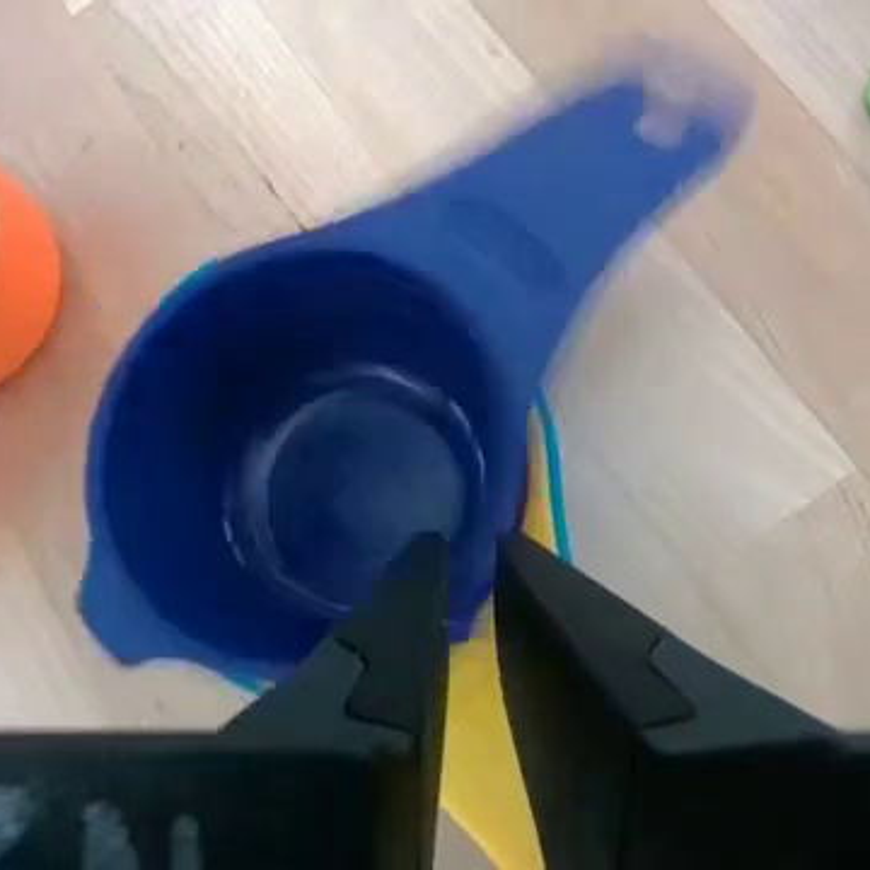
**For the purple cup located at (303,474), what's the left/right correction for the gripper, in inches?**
1.3 in left

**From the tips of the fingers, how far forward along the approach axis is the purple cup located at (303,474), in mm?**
58 mm

